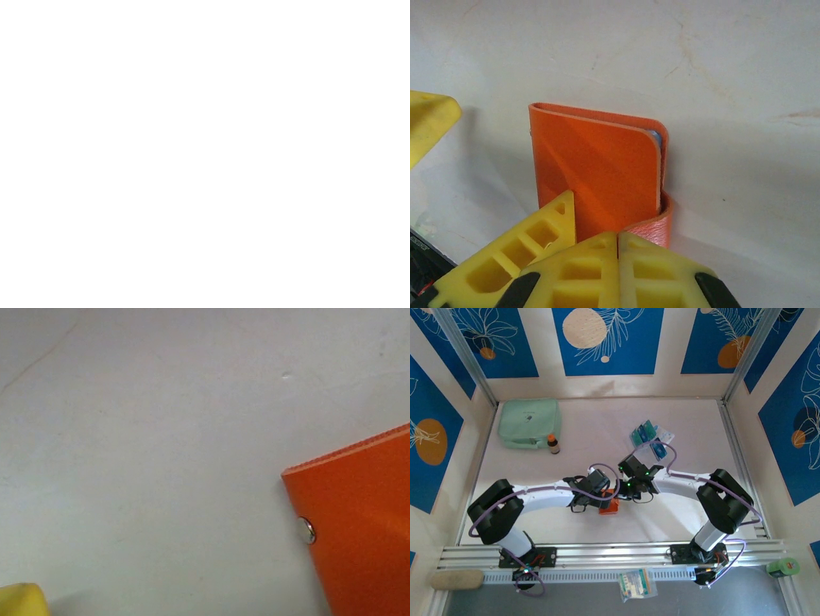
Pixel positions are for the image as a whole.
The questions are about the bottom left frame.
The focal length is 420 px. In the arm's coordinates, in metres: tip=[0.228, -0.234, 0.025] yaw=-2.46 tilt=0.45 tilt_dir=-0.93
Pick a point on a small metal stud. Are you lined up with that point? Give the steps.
Small metal stud: pixel (307, 531)
Where the gripper would land: (254, 587)
Error right in the image ≈ 0.012 m
Error up in the image ≈ 0.016 m
Image right, in the arm's axes = (cos(yaw), sin(yaw)) = (cos(-2.46), sin(-2.46)) = (-0.777, -0.630)
Image up, in the arm's axes = (-sin(yaw), cos(yaw)) = (0.630, -0.777)
Move = error right × image right + error up × image up = 0.012 × (-0.777, -0.630) + 0.016 × (0.630, -0.777) = (0.001, -0.020) m
Goal = tip + move = (0.228, -0.234) + (0.001, -0.020) = (0.229, -0.254) m
Distance to move = √(0.001² + (-0.020)²) = 0.02002 m
Lined up (within 0.02 m)? 0.02002 ≥ 0.02, so no
